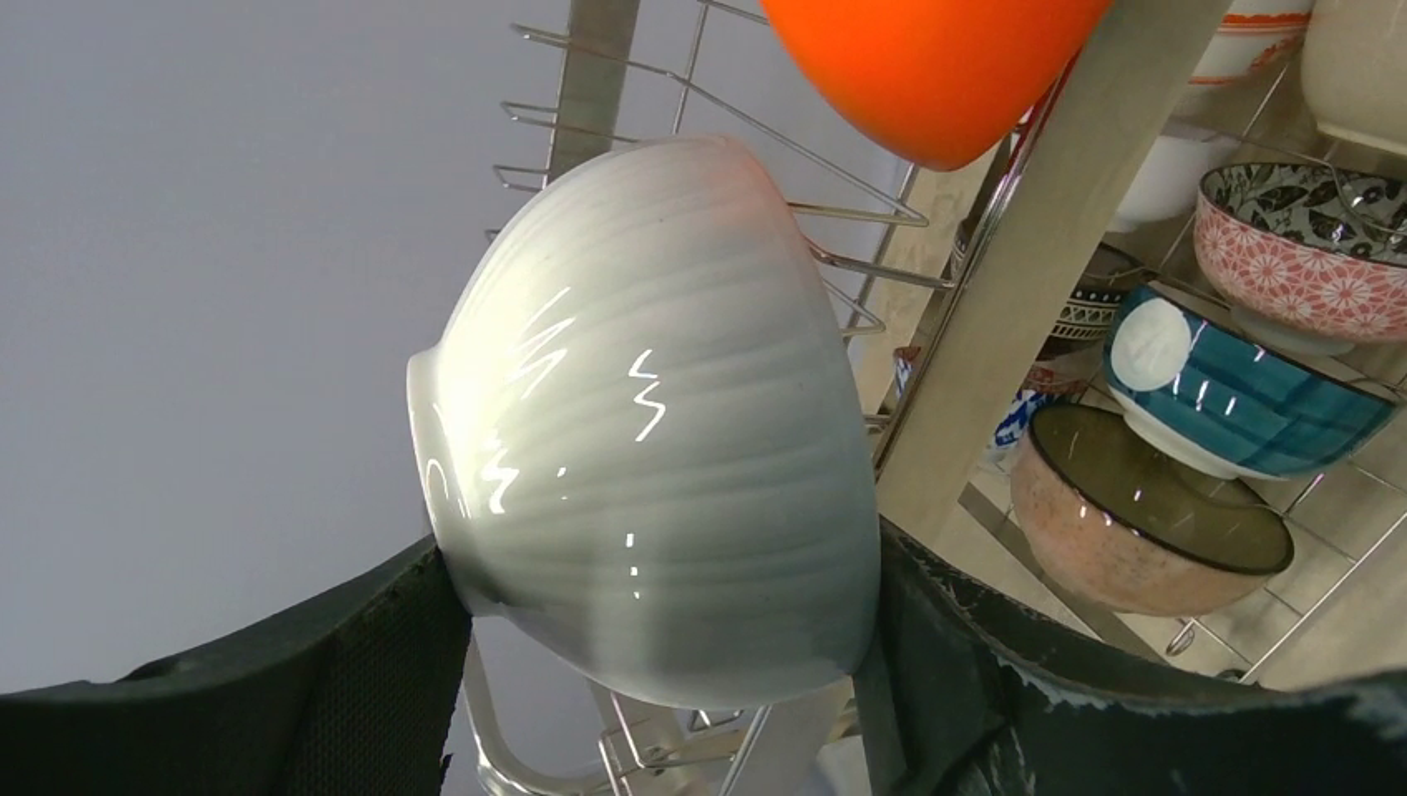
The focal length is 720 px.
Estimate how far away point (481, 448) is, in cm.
10.4
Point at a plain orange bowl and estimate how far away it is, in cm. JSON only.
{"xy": [929, 68], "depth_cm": 9.6}
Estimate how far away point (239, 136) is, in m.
0.45
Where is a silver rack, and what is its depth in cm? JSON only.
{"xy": [1062, 249], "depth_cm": 13.0}
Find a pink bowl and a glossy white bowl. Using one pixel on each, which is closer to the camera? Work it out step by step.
Pink bowl: pixel (1311, 274), depth ≈ 26.7 cm
Glossy white bowl: pixel (647, 417), depth ≈ 9.6 cm
Depths: 9.6 < 26.7
Closer: glossy white bowl
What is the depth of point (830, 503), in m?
0.10
